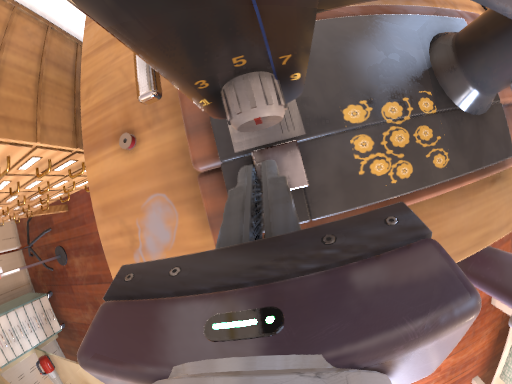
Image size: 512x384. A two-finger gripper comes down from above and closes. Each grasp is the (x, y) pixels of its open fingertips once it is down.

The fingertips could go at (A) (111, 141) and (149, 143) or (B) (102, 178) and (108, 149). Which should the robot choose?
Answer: A

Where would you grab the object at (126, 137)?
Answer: [[125, 157], [133, 125]]

